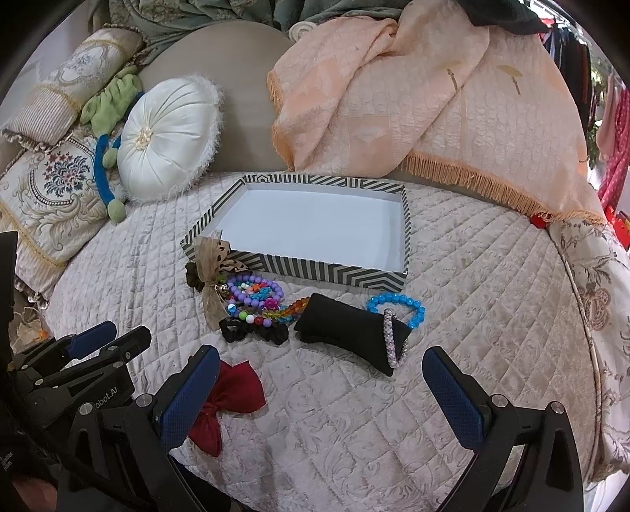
**Please report the distance between the lens and pixel <277, 96>. Give it in centimeters.**
45.0 centimetres

**So how far away from us is pixel <233, 413> in this picture in centimeters?**
20.0 centimetres

**Given pixel <460, 113> and pixel <167, 195>, return the one farther from the camera.**
pixel <167, 195>

**Compute the depth of pixel <277, 339> in camera coordinates. Give it in centimeters.**
24.4 centimetres

**What distance separates pixel <167, 353> from the camera in centimeters?**
24.3 centimetres

**How far away from the viewer does pixel <223, 125> sit in centimeters?**
53.2 centimetres

**If you measured straight from pixel <277, 96> to pixel <277, 339> with a ruler, what would you get in centimeters?**
53.8 centimetres

